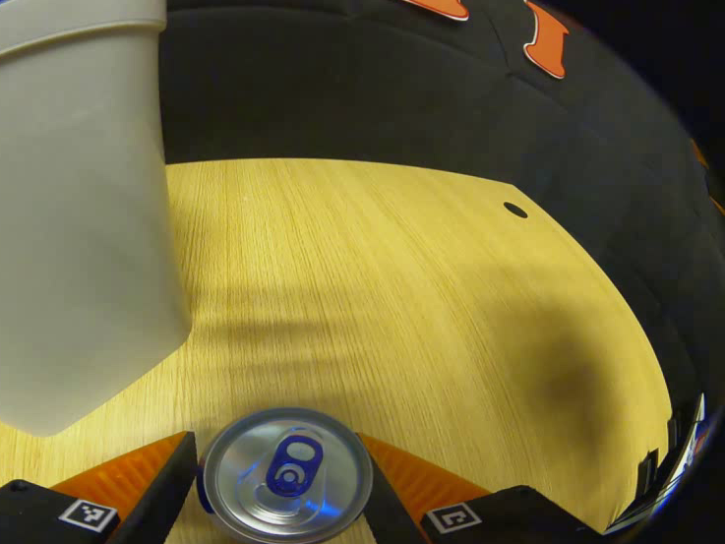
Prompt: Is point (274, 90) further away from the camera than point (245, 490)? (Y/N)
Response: Y

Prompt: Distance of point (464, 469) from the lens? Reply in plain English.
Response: Point (464, 469) has a depth from the camera of 17.7cm.

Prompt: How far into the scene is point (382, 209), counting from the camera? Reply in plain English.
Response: The range from the camera to point (382, 209) is 39.5cm.

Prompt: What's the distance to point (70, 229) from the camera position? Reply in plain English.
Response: Measured from the camera, point (70, 229) is 8.9cm away.

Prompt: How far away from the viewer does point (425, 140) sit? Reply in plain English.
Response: From where the picture was taken, point (425, 140) is about 49.6cm away.

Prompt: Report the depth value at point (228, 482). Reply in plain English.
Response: Point (228, 482) is at a depth of 8.4cm.

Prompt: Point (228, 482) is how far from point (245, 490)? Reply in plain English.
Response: Taking depth into account, point (245, 490) and point (228, 482) are 0.7cm apart.

